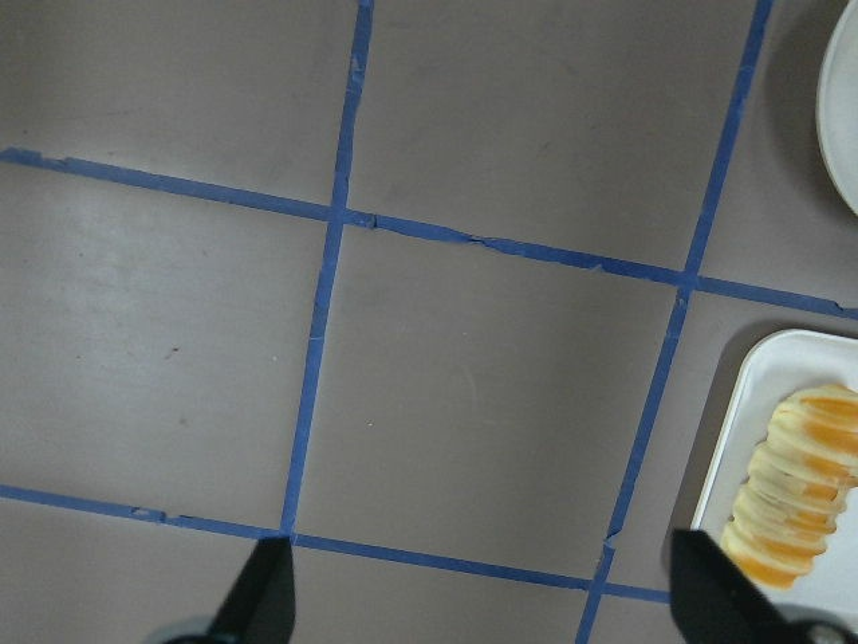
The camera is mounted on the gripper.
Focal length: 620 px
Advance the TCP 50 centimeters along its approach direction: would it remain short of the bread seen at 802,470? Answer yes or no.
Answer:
no
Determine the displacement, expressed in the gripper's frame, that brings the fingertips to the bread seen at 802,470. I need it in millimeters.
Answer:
Move the gripper 230 millimeters to the right, 66 millimeters down and 242 millimeters forward.
